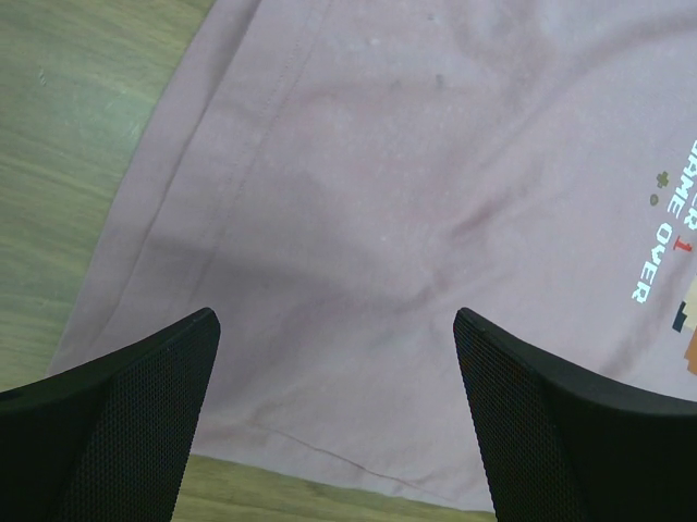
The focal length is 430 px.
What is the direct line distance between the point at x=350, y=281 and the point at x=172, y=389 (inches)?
4.4 in
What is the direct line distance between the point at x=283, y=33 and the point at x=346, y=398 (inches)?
6.9 in
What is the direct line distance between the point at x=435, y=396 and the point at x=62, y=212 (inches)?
7.8 in
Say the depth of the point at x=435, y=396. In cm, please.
23.8 cm, roughly.
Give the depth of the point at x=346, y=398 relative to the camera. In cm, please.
Roughly 21.9 cm.
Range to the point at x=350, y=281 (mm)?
210 mm, roughly.
